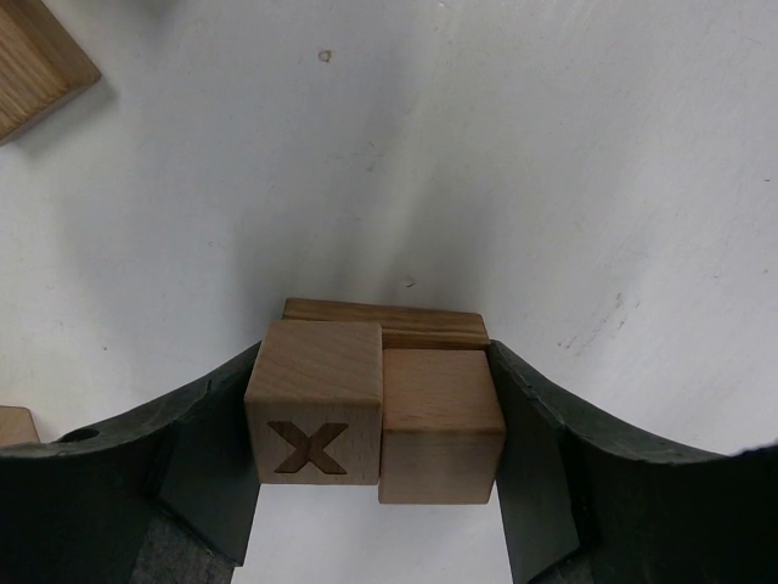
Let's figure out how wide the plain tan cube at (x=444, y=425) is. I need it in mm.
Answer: Around 28 millimetres
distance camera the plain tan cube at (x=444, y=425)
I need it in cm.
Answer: Around 10.9 centimetres
